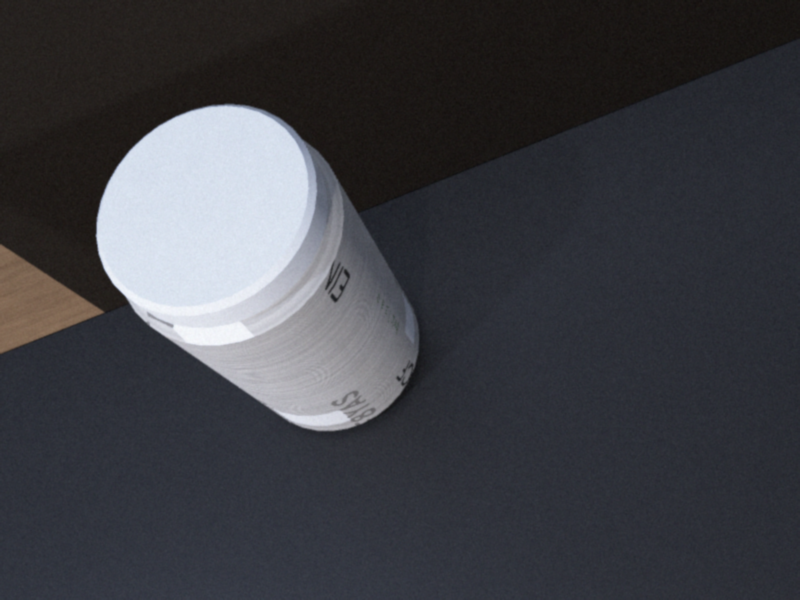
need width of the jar 0.071 metres.
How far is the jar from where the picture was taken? 0.251 metres.
